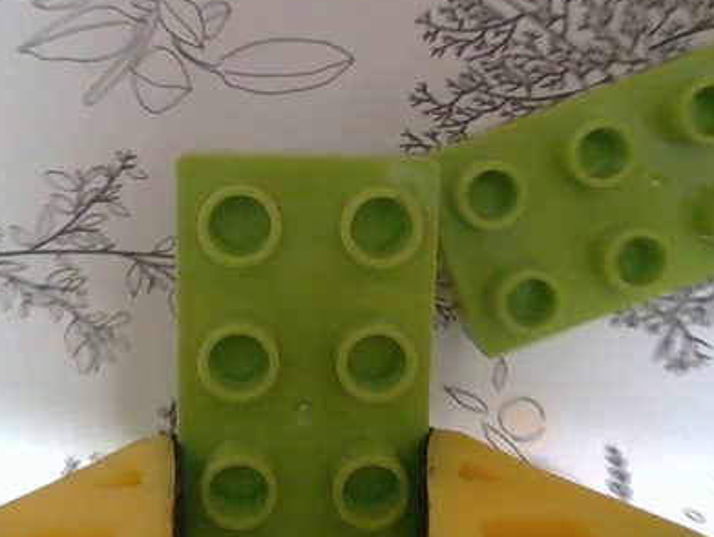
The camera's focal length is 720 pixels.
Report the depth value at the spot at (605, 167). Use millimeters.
104

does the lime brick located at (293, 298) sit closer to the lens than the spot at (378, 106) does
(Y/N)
Y.

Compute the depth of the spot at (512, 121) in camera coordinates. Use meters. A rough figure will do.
0.10

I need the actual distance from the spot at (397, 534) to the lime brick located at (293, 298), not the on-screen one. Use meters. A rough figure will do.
0.03

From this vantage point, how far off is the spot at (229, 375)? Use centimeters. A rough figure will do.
9

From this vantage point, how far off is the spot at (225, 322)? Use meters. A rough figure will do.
0.08

